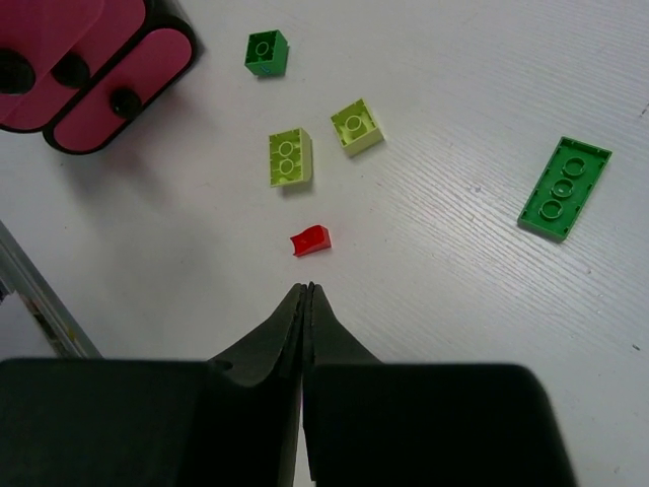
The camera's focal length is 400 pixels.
If you crop this photo from the top edge downward, is the knob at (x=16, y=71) the last of the two to be cut away, compared with the small green brick at (x=291, y=152)? No
To come at the knob from its side facing away from the gripper, should you approach it from its right or left, in the camera's view? Left
To put the small dark green lego at (x=575, y=166) on the opposite side of the knob in the camera's view, should it be moved right or left? Left
If a tracker's offset is estimated x minus true x (rightward positive), and it put the estimate on the small green brick at (x=291, y=152) when the truth was the small dark green lego at (x=575, y=166), is the offset negative or positive? Negative
